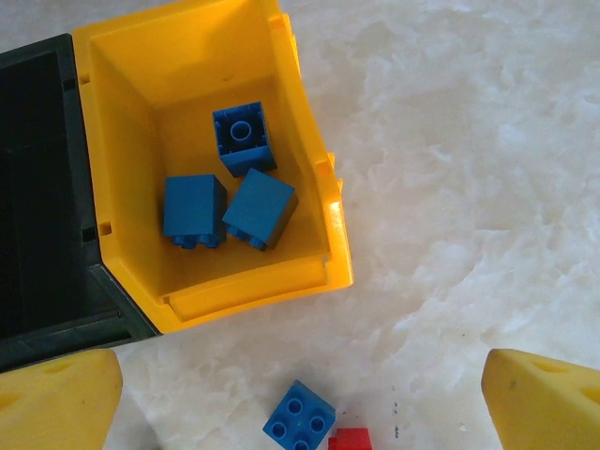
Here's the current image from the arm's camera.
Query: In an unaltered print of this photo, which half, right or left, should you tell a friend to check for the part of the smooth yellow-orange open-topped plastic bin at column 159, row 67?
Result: left
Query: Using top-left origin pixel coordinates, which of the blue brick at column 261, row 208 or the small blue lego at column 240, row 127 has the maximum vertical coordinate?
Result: the blue brick
